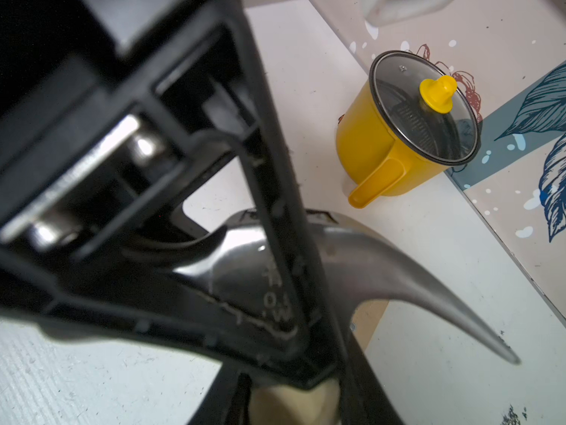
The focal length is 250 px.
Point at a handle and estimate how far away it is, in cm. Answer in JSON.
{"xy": [388, 173], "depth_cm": 29.4}
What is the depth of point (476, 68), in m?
0.42
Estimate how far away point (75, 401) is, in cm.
21.3
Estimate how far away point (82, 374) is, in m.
0.22
